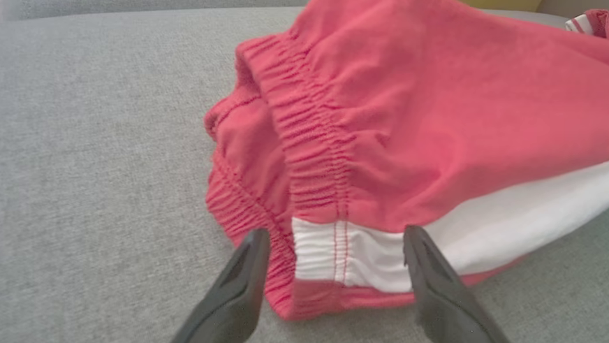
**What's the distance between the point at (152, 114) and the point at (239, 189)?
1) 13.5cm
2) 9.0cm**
2

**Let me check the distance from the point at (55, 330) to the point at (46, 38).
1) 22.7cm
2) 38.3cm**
1

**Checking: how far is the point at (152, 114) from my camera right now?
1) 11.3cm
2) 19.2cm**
2

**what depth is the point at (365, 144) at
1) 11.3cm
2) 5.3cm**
1

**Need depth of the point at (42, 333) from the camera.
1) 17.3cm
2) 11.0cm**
2

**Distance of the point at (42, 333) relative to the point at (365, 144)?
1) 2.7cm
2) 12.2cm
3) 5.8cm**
2

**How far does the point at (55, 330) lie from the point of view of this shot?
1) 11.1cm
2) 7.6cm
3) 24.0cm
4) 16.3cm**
1

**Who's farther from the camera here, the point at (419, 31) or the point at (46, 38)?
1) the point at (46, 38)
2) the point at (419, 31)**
1

